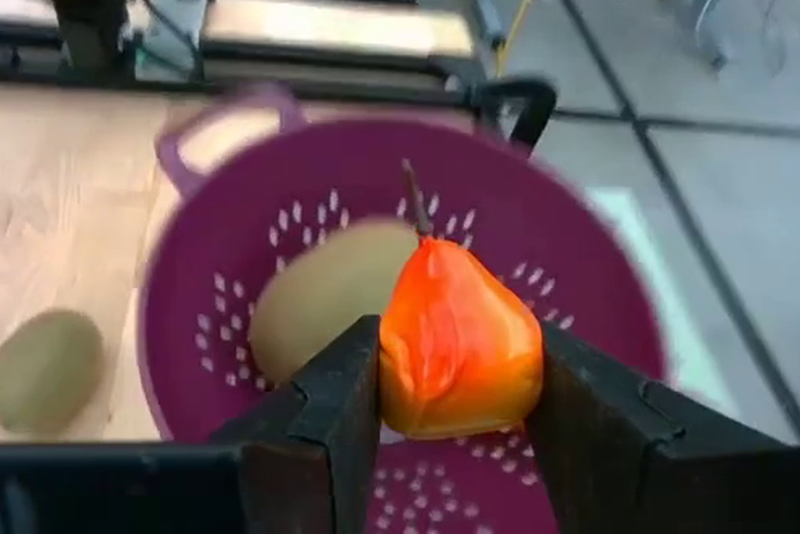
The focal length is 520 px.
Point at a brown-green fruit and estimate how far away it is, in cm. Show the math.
Position in the image: (42, 371)
Edge pixels: (7, 338), (82, 407)
Size in the image = sqrt((82 - 7)^2 + (407 - 338)^2) = 102 px
Physical size ≈ 5.7 cm
Depth = focal length * physical size / size in the image = 520 * 5.7 / 102 = 29.1 cm
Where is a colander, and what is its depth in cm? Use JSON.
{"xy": [315, 178], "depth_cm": 18.8}
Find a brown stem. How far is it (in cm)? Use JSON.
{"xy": [416, 196], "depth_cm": 19.9}
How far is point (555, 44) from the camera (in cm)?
235.9
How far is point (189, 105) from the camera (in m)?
0.492
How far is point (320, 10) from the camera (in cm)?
61.9
